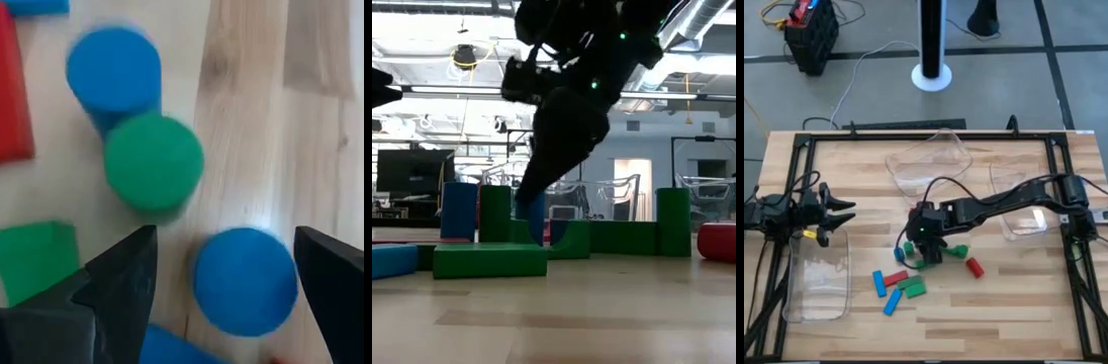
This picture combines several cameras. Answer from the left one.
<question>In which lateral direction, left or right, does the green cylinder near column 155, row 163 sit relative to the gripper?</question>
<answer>left</answer>
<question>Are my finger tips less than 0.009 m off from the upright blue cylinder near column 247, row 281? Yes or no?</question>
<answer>No.</answer>
